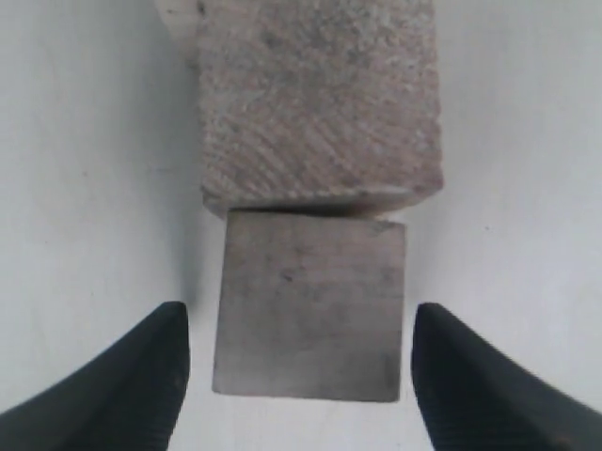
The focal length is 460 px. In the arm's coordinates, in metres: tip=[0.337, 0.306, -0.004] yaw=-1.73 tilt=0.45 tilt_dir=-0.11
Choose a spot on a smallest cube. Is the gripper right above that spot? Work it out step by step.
Smallest cube: at (308, 306)
Going straight down, the gripper lands at: (297, 332)
Gap right in the image ~ 0.003 m
Gap up in the image ~ 0.010 m
Image right, in the arm's axes = (cos(yaw), sin(yaw)) = (cos(-1.73), sin(-1.73)) = (-0.159, -0.987)
Image up, in the arm's axes = (-sin(yaw), cos(yaw)) = (0.987, -0.159)
Move = gap right * image right + gap up * image up = 0.003 * (-0.159, -0.987) + 0.010 * (0.987, -0.159) = (0.009, -0.005) m
Goal = tip + move = (0.337, 0.306) + (0.009, -0.005) = (0.346, 0.301) m
Length of the move = sqrt(0.009**2 + (-0.005)**2) = 0.010 m
Lined up (within 0.02 m)? 0.010 < 0.02, so yes
